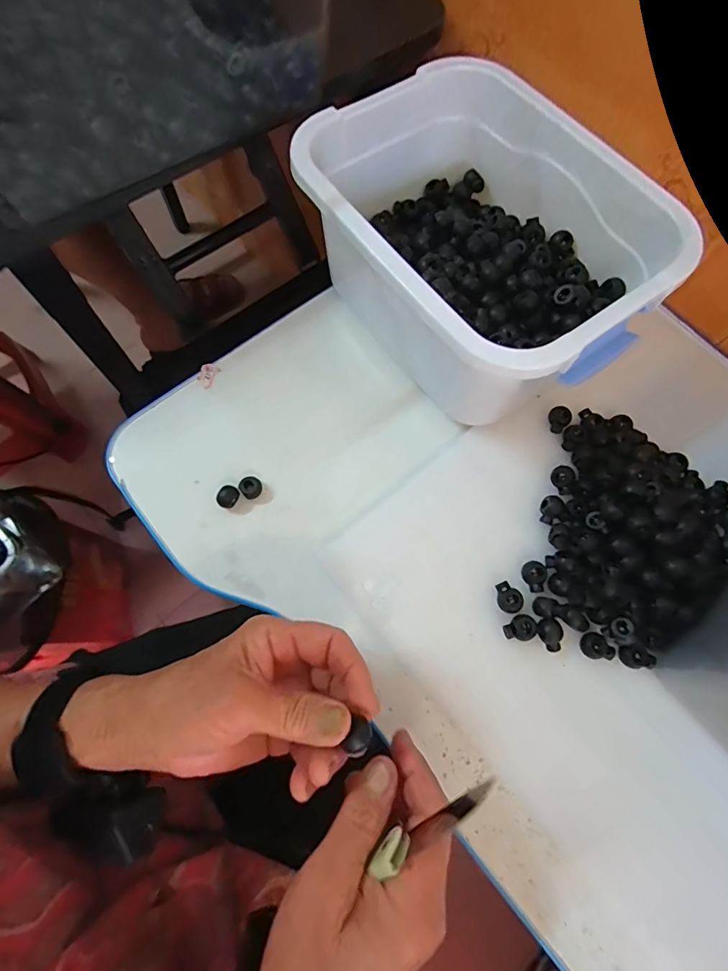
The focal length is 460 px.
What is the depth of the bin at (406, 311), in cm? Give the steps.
Opposite edges: (330, 108), (584, 380)
Real size: about 28.7 cm
Apparent size = sqrt((584 - 330)^2 + (380 - 108)^2) = 372 px
Distance from the camera = focal length * real size / apparent size = 460 * 28.7 / 372 = 35.5 cm
